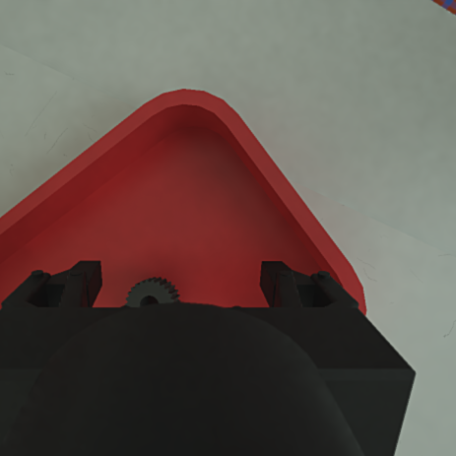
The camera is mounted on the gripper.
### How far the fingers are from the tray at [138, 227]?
~66 millimetres

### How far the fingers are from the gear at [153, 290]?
~40 millimetres

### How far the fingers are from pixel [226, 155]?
~84 millimetres

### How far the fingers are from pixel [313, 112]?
~124 millimetres

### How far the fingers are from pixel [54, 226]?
~107 millimetres

